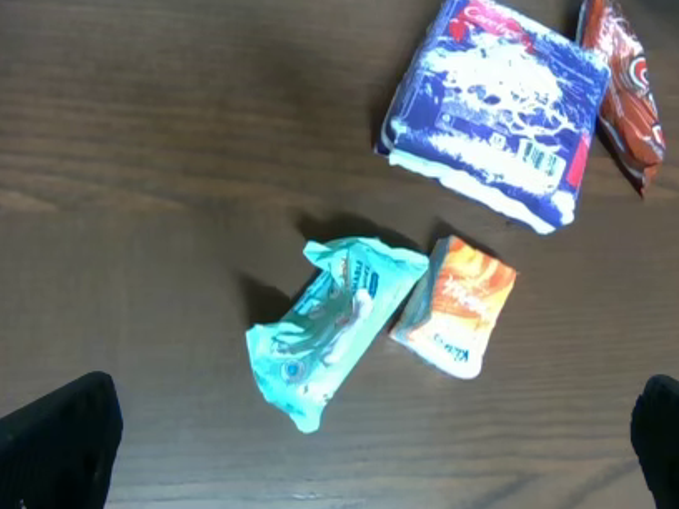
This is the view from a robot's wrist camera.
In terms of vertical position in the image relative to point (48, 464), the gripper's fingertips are further up.
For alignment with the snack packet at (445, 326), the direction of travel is right.
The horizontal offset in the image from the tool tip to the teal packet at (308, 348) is 3.5 centimeters to the left.
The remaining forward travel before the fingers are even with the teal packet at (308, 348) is 16.2 centimeters.
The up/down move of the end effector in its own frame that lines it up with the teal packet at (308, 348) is 12.4 centimeters down.
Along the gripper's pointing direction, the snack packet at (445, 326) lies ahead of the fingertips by 18.6 centimeters.
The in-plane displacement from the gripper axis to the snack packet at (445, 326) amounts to 4.2 centimeters to the right and 12.7 centimeters down.
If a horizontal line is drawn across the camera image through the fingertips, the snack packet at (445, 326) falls above it.
